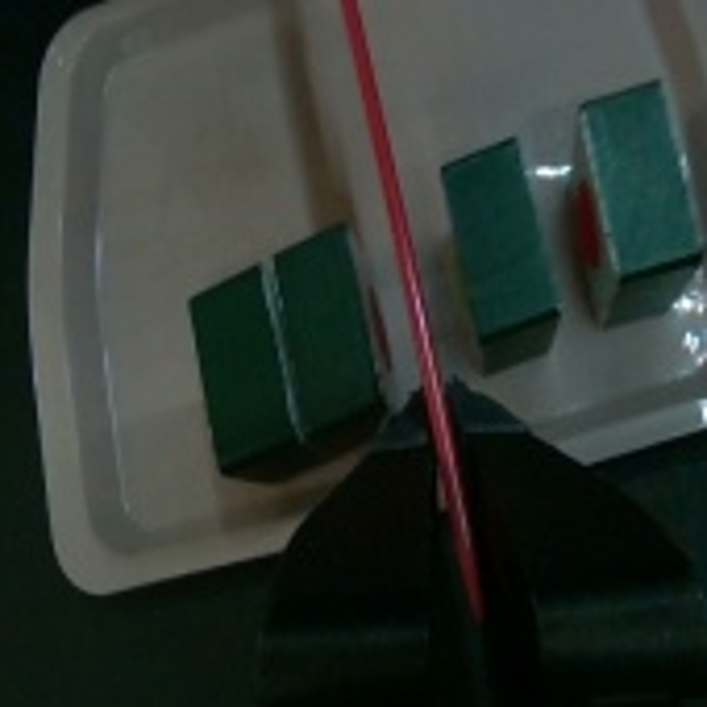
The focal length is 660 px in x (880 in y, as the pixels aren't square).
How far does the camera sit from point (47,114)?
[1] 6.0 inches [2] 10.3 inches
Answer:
[2] 10.3 inches
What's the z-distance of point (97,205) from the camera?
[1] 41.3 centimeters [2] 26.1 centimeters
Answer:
[2] 26.1 centimeters
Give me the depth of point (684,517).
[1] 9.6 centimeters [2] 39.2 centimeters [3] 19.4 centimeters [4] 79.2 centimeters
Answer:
[3] 19.4 centimeters
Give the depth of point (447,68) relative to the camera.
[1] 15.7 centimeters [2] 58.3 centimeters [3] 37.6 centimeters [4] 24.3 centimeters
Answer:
[4] 24.3 centimeters
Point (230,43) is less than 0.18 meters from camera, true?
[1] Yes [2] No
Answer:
[2] No
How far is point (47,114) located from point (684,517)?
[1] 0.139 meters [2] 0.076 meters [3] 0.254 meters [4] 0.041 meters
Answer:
[3] 0.254 meters
